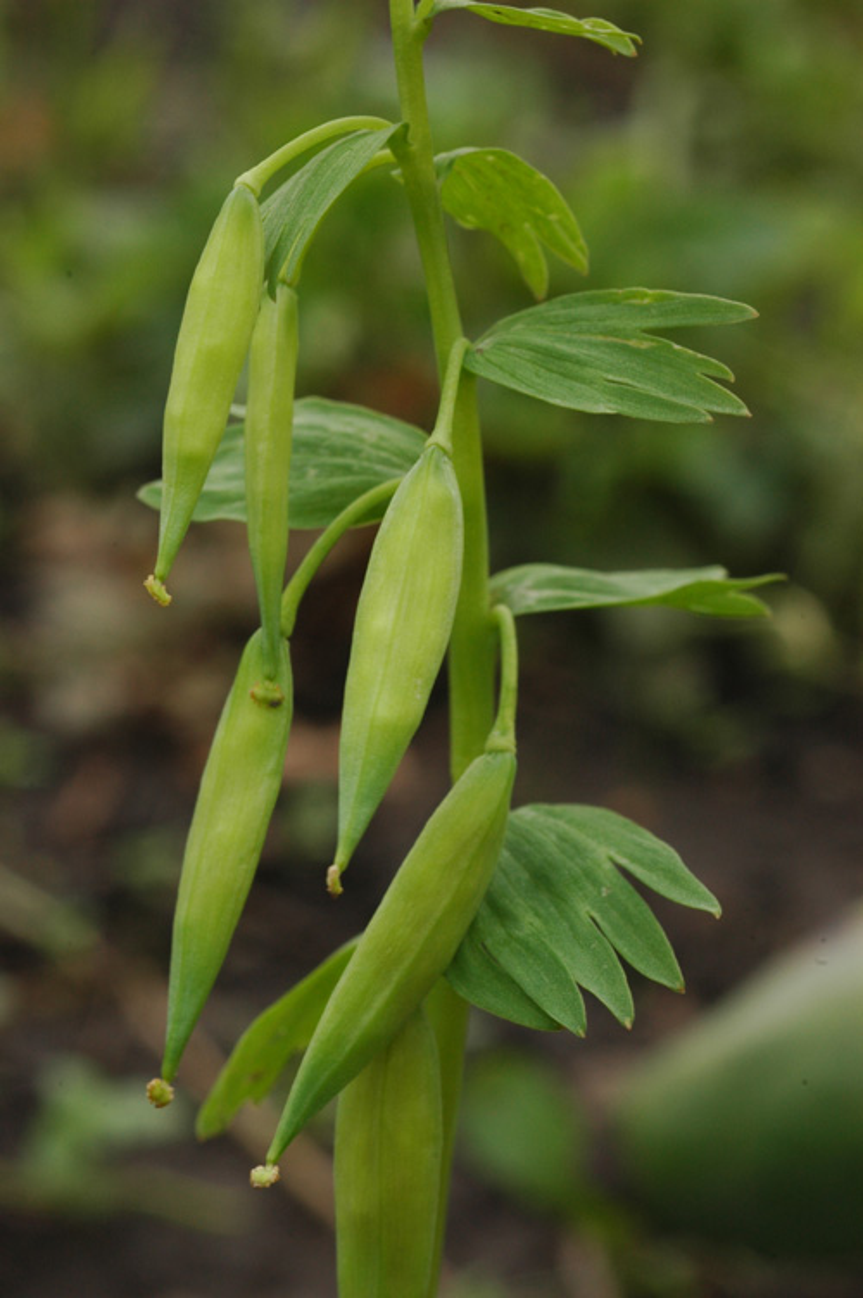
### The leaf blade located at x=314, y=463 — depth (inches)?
4.4 inches

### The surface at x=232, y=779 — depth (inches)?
3.7 inches

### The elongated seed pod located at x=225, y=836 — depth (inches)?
3.7 inches

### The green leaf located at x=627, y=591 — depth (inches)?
4.5 inches

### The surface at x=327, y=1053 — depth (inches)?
3.6 inches

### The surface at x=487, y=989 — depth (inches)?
3.8 inches

